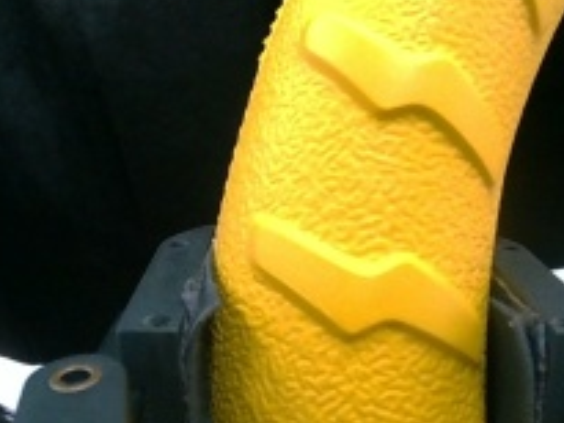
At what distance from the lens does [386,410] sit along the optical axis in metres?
0.073

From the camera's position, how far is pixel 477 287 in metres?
0.077

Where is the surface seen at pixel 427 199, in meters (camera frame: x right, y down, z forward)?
(0.018, -0.001, 0.073)

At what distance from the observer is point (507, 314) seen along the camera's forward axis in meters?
0.077

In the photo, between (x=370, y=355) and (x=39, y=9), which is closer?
(x=370, y=355)

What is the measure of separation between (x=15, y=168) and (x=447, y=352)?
1.309 meters

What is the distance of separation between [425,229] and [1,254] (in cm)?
143.3

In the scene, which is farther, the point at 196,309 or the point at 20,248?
the point at 20,248

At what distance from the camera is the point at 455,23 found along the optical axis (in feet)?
0.238

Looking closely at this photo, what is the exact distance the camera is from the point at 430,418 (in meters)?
0.074

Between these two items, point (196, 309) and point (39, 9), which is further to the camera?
point (39, 9)

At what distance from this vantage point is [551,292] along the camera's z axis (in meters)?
0.080

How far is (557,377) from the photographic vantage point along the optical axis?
7.2 cm

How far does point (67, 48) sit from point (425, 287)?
1.186m

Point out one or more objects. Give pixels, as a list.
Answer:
- yellow ring (367, 243)

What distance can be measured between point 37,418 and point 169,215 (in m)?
1.252

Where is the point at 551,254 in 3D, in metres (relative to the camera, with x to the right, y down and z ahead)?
(0.641, 0.103, 1.410)

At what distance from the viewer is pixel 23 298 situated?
1.398 metres
